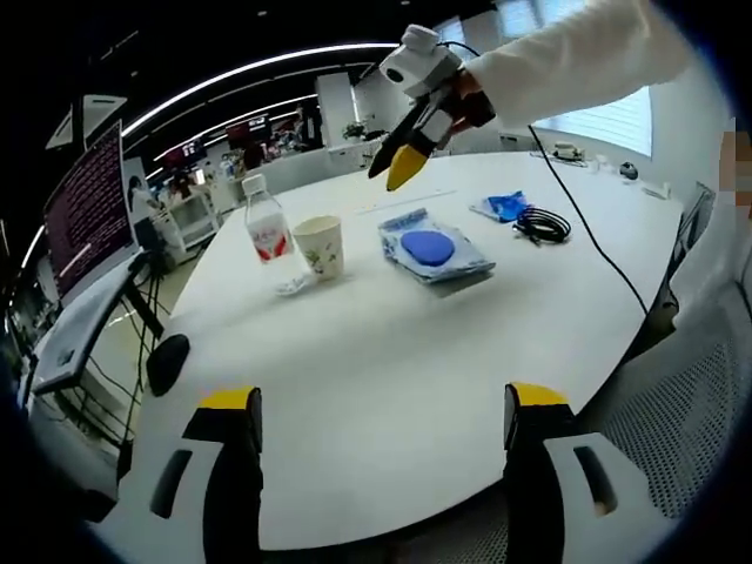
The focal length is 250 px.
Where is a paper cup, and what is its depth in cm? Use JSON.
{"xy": [317, 235], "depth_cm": 32.2}
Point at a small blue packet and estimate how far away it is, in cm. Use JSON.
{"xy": [465, 261], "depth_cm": 34.6}
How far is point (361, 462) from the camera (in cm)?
15.3
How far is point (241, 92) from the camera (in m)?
3.546
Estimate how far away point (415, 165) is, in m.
0.209
